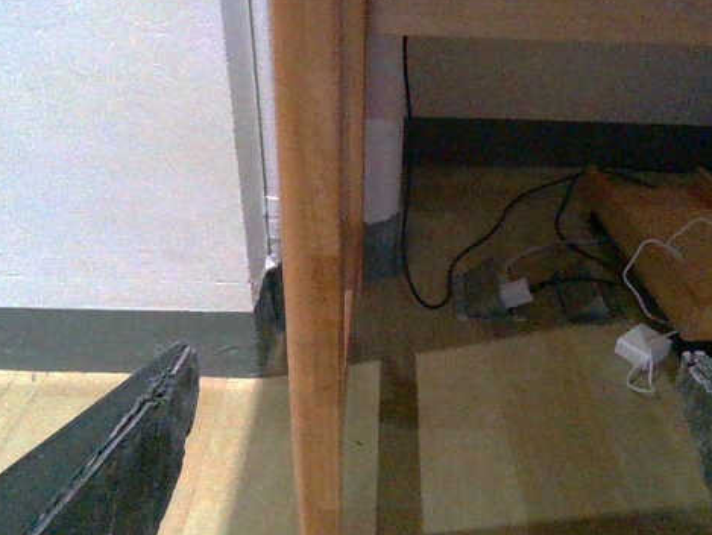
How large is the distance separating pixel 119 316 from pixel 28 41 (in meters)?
0.34

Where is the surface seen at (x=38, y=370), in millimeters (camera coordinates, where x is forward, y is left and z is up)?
(830, 423, -136)

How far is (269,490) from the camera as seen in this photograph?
69.7 cm

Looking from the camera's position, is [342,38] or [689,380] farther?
[342,38]

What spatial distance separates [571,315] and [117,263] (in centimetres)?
67.1

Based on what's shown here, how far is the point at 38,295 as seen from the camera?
75.7 centimetres

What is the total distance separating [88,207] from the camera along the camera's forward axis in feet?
2.26

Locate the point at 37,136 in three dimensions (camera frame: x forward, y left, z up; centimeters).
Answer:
(64.3, 33.5, 13.8)

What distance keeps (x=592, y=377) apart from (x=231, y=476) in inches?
19.63

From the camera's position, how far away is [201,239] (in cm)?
71.2

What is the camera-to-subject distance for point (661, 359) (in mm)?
863

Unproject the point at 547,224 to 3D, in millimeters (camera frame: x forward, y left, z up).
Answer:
(1188, -381, 86)

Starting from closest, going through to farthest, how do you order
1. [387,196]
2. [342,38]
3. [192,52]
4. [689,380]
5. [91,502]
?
[91,502]
[689,380]
[342,38]
[192,52]
[387,196]

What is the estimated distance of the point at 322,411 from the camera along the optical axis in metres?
0.45

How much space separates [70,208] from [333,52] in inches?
19.52

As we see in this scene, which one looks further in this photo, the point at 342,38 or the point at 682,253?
the point at 682,253

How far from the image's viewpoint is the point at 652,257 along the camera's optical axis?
92.4 cm

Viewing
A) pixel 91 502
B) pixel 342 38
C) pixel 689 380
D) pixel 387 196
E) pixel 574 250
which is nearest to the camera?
pixel 91 502

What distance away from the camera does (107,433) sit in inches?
3.11

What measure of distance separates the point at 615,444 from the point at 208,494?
488 millimetres

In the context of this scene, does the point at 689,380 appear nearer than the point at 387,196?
Yes

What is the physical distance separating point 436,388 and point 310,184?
1.797 feet

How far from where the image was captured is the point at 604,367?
857mm
